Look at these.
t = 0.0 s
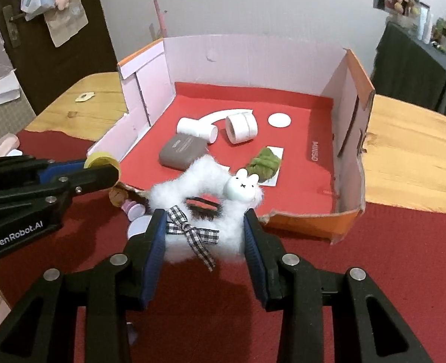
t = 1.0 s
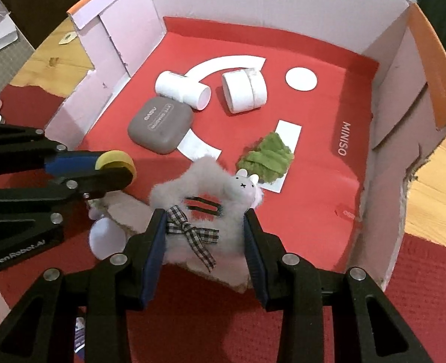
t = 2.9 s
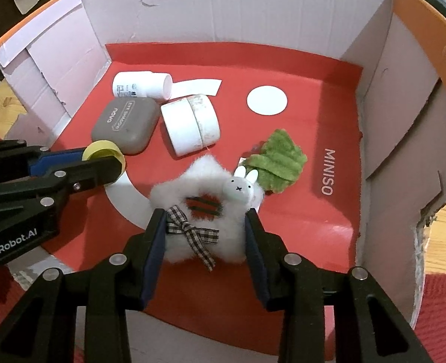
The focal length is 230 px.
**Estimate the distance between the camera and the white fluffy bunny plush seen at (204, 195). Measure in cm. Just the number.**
12.6

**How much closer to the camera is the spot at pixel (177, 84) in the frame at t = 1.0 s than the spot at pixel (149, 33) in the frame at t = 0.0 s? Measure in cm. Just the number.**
107.3

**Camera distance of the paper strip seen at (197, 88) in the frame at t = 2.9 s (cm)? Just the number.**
18.6

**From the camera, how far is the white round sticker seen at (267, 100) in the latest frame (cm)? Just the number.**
17.2

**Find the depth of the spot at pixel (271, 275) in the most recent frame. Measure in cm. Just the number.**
7.5

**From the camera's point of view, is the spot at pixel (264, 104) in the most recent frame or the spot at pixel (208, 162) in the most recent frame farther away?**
spot at pixel (264, 104) in the most recent frame

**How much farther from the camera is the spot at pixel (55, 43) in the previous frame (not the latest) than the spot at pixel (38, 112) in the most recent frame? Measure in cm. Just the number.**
16.6

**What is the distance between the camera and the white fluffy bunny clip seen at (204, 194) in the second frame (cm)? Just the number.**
12.6

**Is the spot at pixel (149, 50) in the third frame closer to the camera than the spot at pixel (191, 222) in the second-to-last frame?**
no

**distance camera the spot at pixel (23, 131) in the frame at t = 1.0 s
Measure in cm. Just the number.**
12.0

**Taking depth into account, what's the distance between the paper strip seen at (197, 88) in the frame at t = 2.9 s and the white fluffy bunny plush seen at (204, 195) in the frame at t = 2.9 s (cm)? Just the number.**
10.7

